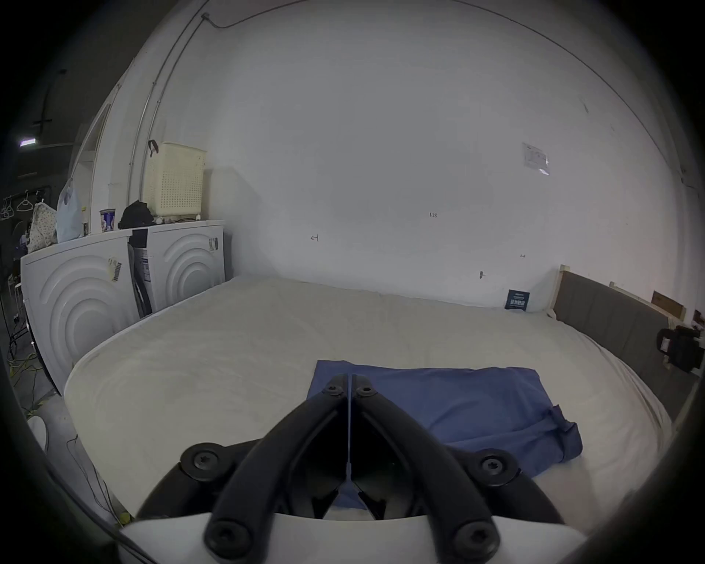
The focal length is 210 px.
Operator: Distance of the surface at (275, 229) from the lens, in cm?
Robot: The depth is 120.6 cm.
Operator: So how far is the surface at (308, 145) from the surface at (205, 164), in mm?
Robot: They're about 895 mm apart.
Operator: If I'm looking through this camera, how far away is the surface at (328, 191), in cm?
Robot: Looks like 109.5 cm.
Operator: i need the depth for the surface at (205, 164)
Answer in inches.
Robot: The depth is 46.3 in.
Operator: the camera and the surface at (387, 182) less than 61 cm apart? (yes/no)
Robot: No.
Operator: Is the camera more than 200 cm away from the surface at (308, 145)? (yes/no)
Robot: No.
